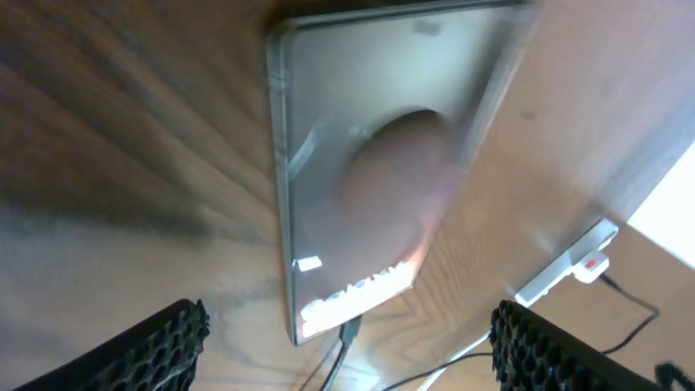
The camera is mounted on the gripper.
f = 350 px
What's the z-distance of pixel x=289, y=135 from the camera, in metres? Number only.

0.087

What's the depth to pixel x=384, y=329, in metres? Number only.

0.287

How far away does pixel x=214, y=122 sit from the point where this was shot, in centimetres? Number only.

8.0

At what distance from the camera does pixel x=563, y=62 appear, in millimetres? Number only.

153

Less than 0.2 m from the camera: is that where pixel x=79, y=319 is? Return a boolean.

True

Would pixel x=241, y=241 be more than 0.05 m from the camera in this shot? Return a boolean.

True

